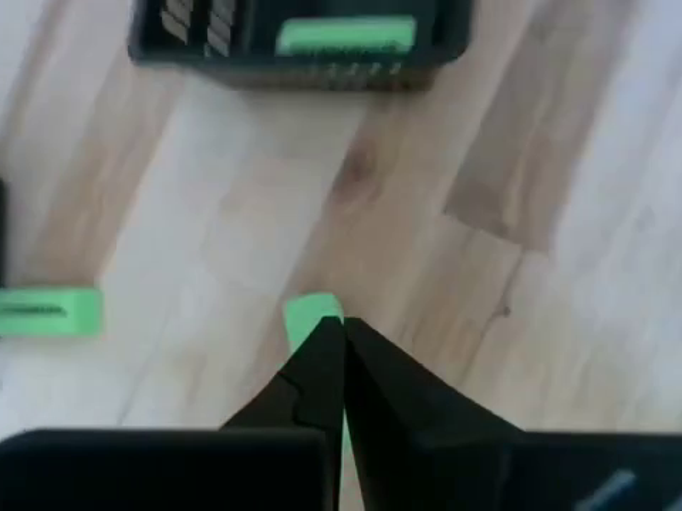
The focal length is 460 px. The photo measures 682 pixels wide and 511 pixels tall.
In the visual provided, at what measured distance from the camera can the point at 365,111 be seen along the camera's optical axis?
185 millimetres

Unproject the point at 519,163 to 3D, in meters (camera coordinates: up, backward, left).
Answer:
(0.033, -0.171, -0.063)

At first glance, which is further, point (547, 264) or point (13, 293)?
point (13, 293)

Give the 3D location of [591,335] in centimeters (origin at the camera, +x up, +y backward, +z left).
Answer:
(-2.7, -16.0, -8.3)

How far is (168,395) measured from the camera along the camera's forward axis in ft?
0.625

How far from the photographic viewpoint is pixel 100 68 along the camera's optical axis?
218 millimetres

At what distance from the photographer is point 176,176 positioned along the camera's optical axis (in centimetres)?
20.1

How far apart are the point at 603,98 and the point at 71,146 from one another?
0.751 feet

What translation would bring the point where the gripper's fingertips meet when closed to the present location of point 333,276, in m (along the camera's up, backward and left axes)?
(0.011, -0.071, 0.004)

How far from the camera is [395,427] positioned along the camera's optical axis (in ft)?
0.210

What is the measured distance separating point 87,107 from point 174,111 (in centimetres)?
5.1

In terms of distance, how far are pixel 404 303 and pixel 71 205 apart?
16.4 cm

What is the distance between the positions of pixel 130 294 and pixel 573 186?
0.600 feet

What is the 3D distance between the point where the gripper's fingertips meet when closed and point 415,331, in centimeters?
6.9

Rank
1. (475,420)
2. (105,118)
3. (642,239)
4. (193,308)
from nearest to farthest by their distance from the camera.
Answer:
(475,420)
(642,239)
(193,308)
(105,118)

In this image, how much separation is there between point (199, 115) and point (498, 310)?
0.148m

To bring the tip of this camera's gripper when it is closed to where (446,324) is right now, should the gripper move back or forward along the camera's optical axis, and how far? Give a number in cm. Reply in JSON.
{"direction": "forward", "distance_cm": 6.1}

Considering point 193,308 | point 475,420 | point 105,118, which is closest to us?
point 475,420

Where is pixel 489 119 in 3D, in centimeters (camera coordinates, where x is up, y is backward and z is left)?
(5.0, -17.5, -5.4)

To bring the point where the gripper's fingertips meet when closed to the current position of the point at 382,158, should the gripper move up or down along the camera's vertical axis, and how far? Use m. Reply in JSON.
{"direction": "up", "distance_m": 0.057}

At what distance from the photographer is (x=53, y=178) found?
0.713 feet

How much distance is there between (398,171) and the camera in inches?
7.09

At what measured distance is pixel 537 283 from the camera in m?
0.166

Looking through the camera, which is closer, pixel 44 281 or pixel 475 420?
pixel 475 420

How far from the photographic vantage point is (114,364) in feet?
0.651

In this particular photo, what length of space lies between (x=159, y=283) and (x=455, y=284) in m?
0.124

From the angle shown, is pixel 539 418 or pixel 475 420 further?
pixel 539 418
